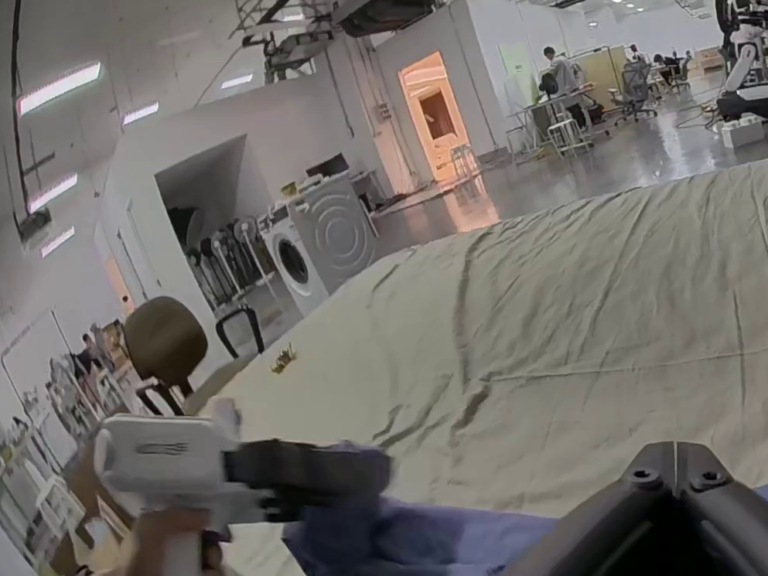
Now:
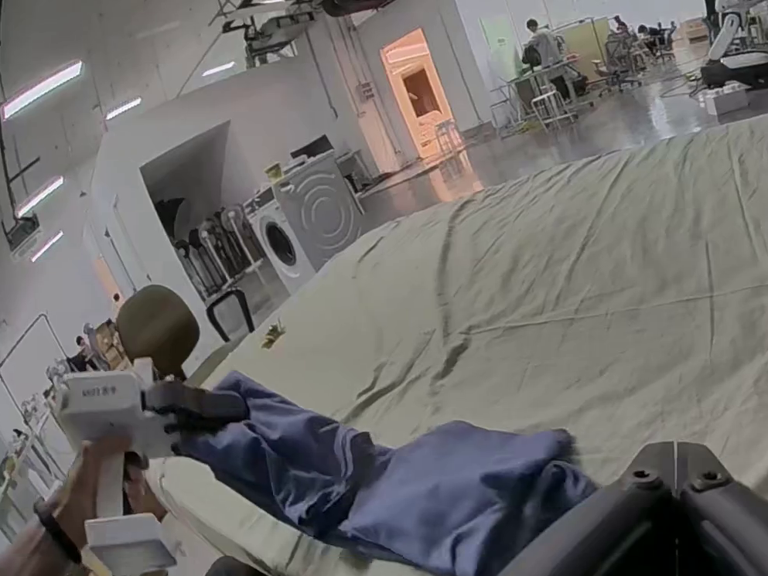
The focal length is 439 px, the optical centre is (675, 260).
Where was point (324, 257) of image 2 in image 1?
[337, 278]
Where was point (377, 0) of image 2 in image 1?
[396, 22]
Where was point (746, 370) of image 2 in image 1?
out of view
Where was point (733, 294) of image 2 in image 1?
[763, 353]
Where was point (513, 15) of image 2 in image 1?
[530, 41]
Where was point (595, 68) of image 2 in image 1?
[610, 97]
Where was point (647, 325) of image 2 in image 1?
[676, 384]
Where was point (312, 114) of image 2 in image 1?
[328, 132]
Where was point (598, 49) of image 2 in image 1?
[614, 77]
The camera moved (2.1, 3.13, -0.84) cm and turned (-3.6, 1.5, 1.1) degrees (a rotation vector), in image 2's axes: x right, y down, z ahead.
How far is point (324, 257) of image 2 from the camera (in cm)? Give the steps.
Match in image 1: (337, 278)
Lens distortion: too large to triangulate
Depth by eye ≈ 222.5 cm
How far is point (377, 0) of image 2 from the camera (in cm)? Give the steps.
Match in image 1: (396, 22)
Lens distortion: too large to triangulate
Depth by eye ≈ 534.8 cm
